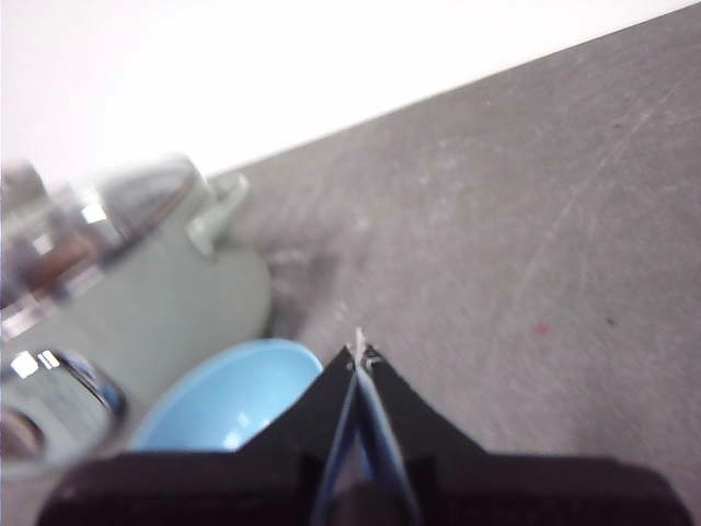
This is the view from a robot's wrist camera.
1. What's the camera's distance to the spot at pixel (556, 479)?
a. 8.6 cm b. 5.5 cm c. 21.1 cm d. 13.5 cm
b
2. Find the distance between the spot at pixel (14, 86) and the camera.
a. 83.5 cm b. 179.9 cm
a
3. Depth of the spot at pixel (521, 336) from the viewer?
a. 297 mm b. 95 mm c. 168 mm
a
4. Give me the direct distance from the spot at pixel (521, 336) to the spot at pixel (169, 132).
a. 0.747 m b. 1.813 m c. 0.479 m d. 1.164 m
a
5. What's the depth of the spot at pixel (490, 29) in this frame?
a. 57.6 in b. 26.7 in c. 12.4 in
b
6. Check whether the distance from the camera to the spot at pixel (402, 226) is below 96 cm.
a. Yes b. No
a
